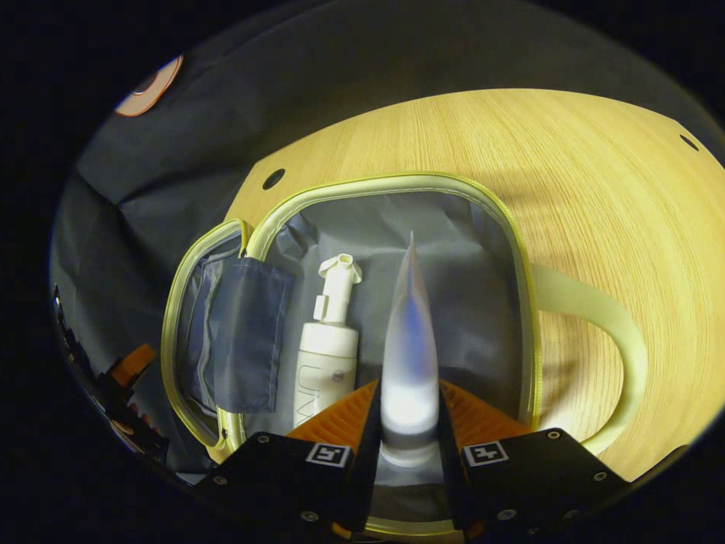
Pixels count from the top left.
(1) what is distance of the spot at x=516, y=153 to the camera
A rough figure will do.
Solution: Around 19 cm.
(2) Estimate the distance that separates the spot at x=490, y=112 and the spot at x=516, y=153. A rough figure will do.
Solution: Close to 12 cm.
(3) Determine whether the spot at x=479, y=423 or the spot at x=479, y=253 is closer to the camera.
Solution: The spot at x=479, y=423 is in front.
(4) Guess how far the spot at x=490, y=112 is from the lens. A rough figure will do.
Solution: Somewhere near 23 cm.
